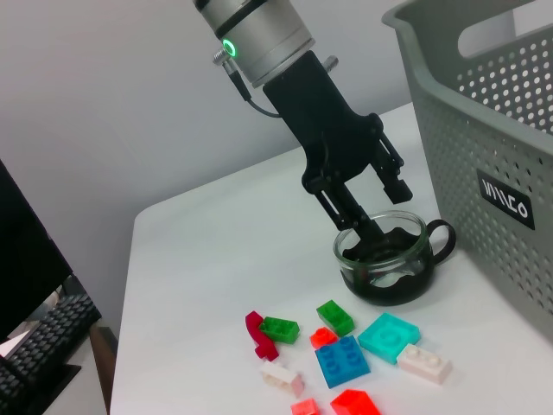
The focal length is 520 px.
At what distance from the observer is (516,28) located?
0.75m

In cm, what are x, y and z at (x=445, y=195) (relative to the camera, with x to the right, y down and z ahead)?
(13.2, -1.1, 42.6)

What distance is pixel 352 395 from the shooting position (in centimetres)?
34.3

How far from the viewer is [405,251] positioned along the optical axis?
1.415ft

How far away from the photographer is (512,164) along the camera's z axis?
0.28 metres

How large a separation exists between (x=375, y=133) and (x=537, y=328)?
0.17 metres

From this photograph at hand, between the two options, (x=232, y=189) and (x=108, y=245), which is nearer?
(x=232, y=189)

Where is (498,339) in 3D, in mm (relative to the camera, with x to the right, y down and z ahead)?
(147, 87, 357)

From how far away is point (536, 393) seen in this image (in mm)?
315

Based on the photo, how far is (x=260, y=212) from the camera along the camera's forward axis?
0.63m

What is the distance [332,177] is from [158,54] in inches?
15.18

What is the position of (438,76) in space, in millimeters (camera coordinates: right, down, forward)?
(135, -115, 453)

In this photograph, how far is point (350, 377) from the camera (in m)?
0.37

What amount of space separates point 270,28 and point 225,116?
38.9 cm

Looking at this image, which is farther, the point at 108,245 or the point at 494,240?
the point at 108,245

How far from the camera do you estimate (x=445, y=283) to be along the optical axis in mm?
419

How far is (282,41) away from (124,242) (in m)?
0.53

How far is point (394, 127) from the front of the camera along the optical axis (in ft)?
2.32

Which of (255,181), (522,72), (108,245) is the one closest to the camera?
(522,72)

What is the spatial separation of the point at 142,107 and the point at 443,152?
454mm

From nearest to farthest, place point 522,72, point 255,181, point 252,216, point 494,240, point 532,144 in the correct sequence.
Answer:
point 532,144
point 494,240
point 522,72
point 252,216
point 255,181

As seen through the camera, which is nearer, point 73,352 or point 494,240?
point 494,240

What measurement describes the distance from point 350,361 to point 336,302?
7.8 centimetres
